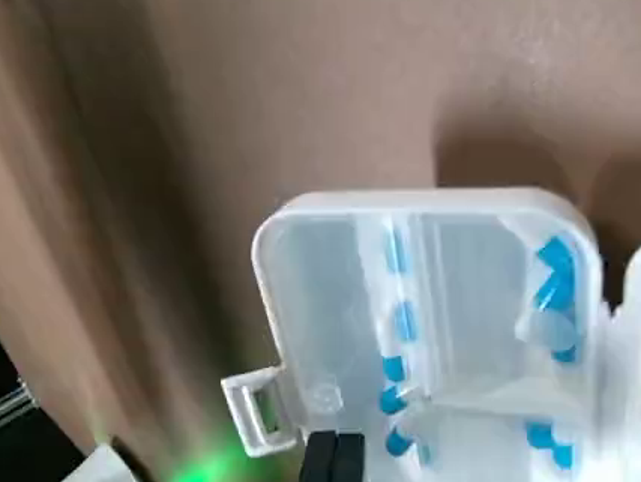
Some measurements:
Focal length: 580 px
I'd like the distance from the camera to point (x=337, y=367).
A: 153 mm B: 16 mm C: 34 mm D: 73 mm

A: 153 mm

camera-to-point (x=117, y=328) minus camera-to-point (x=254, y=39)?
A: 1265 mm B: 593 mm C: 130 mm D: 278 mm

D: 278 mm

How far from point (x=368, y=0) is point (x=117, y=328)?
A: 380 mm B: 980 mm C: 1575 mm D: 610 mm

A: 380 mm

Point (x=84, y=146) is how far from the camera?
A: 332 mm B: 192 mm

A: 332 mm

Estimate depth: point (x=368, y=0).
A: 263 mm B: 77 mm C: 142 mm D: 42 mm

C: 142 mm

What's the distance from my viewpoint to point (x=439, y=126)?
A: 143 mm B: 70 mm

A: 143 mm

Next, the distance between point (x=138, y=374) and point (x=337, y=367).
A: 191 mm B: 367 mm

B: 367 mm

